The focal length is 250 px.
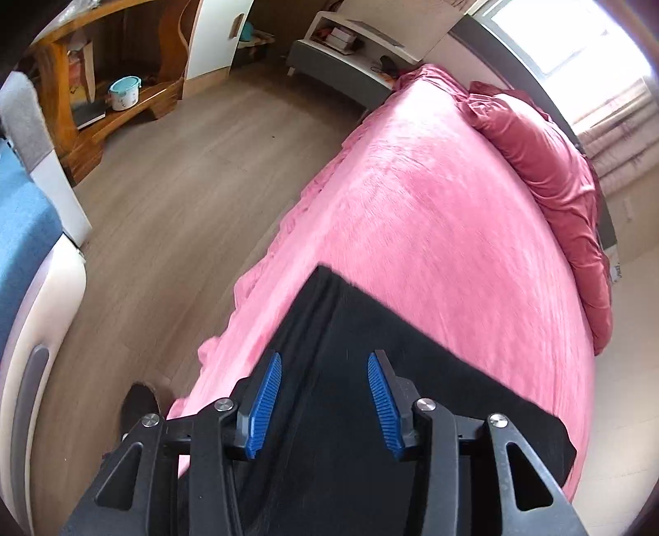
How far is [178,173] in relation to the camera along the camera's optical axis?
2.190ft

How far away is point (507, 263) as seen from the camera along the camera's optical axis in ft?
1.060

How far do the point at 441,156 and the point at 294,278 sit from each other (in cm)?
34.5

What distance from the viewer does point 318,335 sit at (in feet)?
0.549

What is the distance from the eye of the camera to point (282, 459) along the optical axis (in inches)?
5.20

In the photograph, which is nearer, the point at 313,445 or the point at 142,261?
the point at 313,445

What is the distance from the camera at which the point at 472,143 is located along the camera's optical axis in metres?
0.471

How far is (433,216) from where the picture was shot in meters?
0.267

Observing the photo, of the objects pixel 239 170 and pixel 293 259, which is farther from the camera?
pixel 239 170

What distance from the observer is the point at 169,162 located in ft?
2.180

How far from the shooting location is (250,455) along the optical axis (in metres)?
0.063

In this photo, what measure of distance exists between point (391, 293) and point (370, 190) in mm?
111

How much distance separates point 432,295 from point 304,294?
124 millimetres

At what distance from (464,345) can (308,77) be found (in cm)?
158.9

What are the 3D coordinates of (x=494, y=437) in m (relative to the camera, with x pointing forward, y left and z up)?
(0.054, -0.052, -0.045)

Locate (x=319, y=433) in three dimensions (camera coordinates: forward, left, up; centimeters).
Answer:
(14.6, 0.2, -9.4)

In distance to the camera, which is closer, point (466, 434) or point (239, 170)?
point (466, 434)
